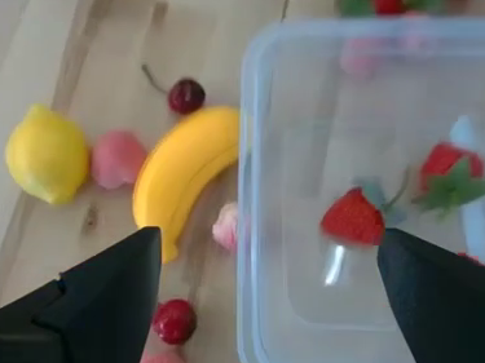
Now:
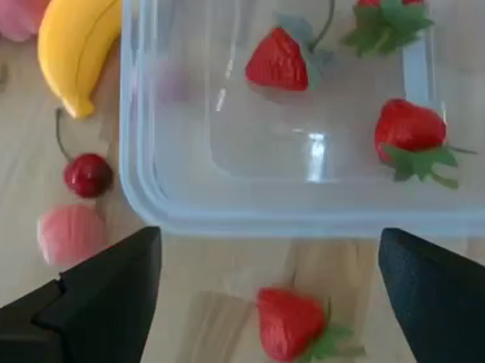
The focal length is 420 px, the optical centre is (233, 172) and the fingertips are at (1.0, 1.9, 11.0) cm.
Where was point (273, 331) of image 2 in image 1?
out of view
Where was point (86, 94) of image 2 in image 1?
[173, 240]
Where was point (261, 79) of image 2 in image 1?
[339, 233]
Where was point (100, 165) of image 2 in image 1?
[187, 312]
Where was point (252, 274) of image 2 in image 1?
out of view
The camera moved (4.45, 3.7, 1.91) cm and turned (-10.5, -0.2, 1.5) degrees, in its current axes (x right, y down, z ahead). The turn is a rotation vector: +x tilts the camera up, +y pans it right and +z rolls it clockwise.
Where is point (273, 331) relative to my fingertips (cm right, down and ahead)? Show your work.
Same point in image 1: out of view, so can't triangulate
Depth by eye ≈ 19.1 cm
Right of the camera = (x − centre x) × depth ÷ focal length = (273 − 233) × 19.1 ÷ 420 = 1.8 cm
Down from the camera = (y − centre y) × depth ÷ focal length = (331 − 172) × 19.1 ÷ 420 = 7.2 cm
From the fingertips = (right, down, depth) − fingertips = (1.8, 7.2, 19.1) − (1.0, 1.9, 11.0) = (0.8, 5.3, 8.1) cm
Between the fingers? no
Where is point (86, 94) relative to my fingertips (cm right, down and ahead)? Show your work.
Same point in image 1: (173, 240)
Lens distortion: small
Without the rotation = (173, 240) rotated by (10.5, 0.2, -1.5) degrees = (176, 164)
Shift in x = 176 − 86 = 90 px
Pixels from centre = 176 − 233 = -57 px
Depth = (focal length × move right − pixels from centre × move ahead) ÷ shift = (420 × 4.45 − (-57) × 1.91) ÷ 90 = (1869 − (-108.87)) ÷ 90 = 1977.87 ÷ 90 = 22.0 cm
Right of the camera = (x − centre x) × depth ÷ focal length = (86 − 233) × 22.0 ÷ 420 = -7.7 cm
Down from the camera = (y − centre y) × depth ÷ focal length = (94 − 172) × 22.0 ÷ 420 = -4.1 cm
From the fingertips = (right, down, depth) − fingertips = (-7.7, -4.1, 22.0) − (1.0, 1.9, 11.0) = (-8.7, -6.0, 11.0) cm
Between the fingers? no
